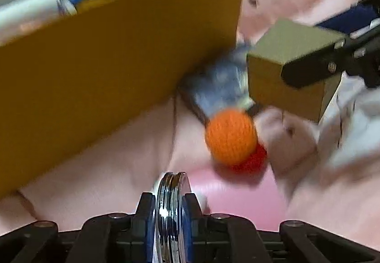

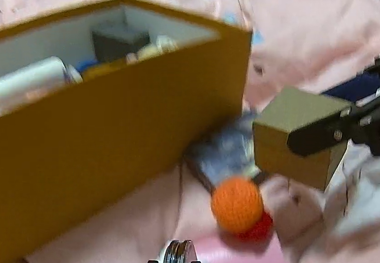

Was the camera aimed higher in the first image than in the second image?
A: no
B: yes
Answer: A
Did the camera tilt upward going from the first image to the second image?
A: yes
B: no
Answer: A
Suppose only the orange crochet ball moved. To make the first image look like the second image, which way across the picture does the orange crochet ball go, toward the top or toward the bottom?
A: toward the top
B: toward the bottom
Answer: B
